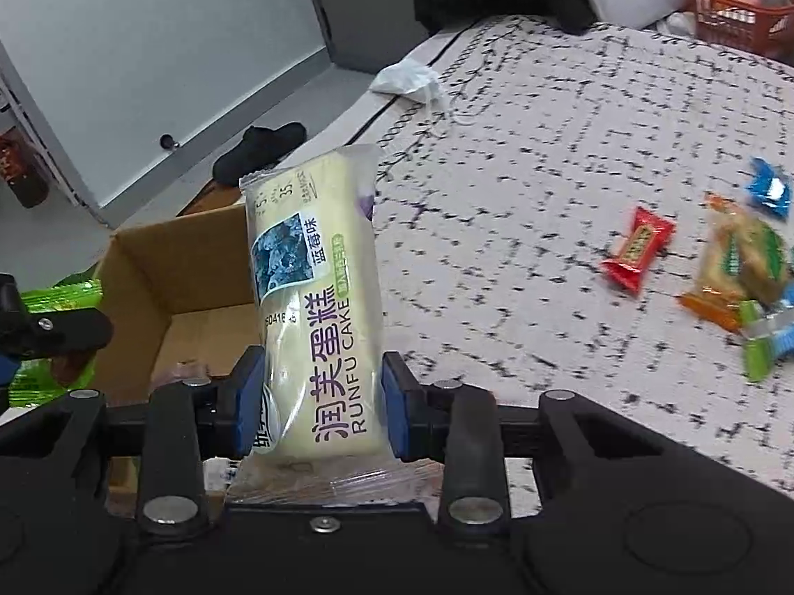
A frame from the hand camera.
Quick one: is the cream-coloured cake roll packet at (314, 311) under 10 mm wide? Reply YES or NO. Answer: NO
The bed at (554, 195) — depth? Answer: The depth at the bed at (554, 195) is 395 mm.
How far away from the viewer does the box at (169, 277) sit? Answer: The estimated depth of the box at (169, 277) from the camera is 405 mm.
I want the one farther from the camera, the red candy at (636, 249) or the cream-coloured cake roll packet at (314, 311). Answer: When the red candy at (636, 249) and the cream-coloured cake roll packet at (314, 311) are compared by camera distance, the farther is the red candy.
